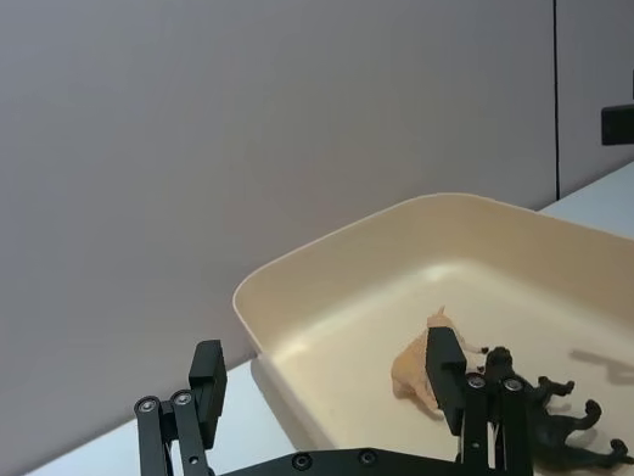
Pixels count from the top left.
**Question:** Which sits in front relative to the camera, pixel [615, 388] or pixel [178, 322]? Reply in plain English.
**Answer:** Looking at pixel [615, 388] and pixel [178, 322], the camera sits closer to pixel [615, 388].

**Question:** How far into the scene is pixel [228, 68], counting from the camera? Give it in m. Reply in plain English.
**Answer:** Pixel [228, 68] sits 0.344 meters from the camera.

**Question:** How far away does pixel [332, 266] sit from the point where this was shot? Give it in m. Reply in plain English.
**Answer:** From where the picture was taken, pixel [332, 266] is about 0.425 meters away.

**Question:** Pixel [492, 162] nearer to the lens than pixel [239, 425]?
**Answer:** No

**Question:** So how far away from us is pixel [90, 208] in this picture? Give it in m. Reply in plain English.
**Answer:** In this image, the depth of pixel [90, 208] is roughly 0.322 meters.

